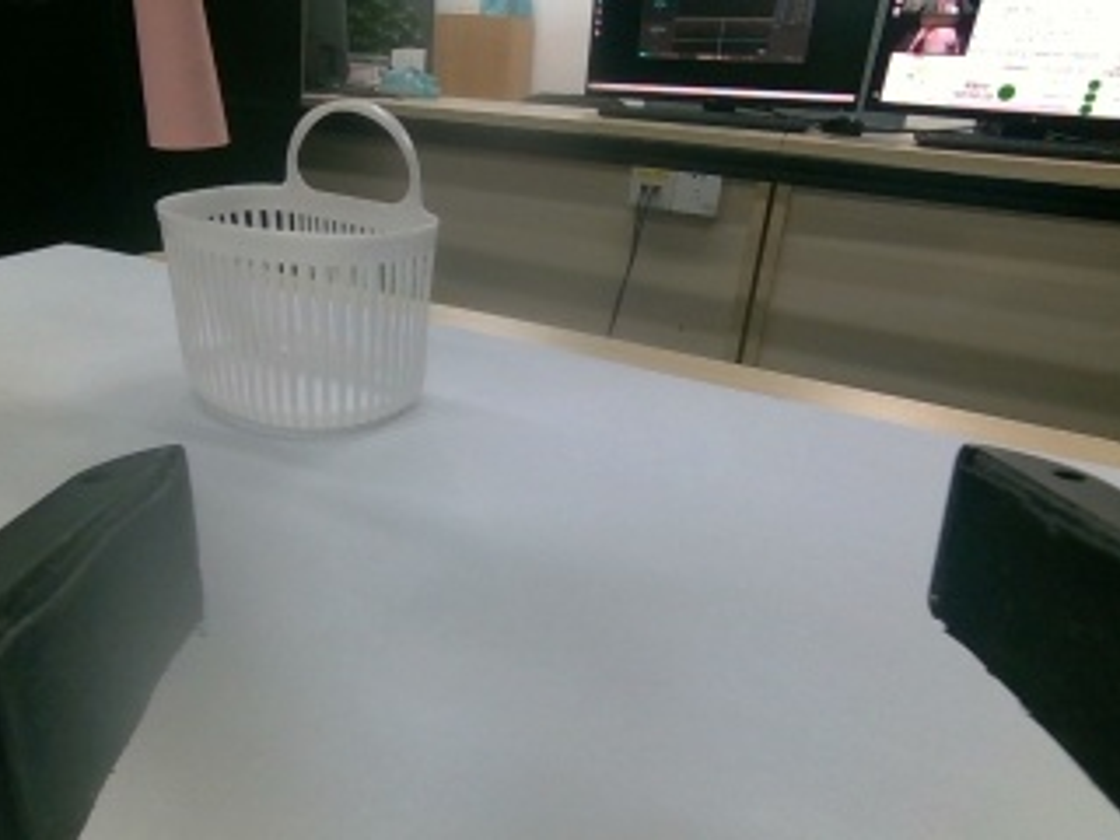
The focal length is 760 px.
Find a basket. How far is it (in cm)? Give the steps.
Location: (299, 316)
Opposite edges: (174, 294), (436, 249)
Size in the image = √((436 − 174)² + (294 − 249)²) = 266 px
True size ≈ 12.5 cm
Distance = focal length × true size ÷ size in the image = 760 × 12.5 ÷ 266 = 35.7 cm
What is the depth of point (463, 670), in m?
0.223
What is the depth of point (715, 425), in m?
0.383
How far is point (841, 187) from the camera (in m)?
1.353
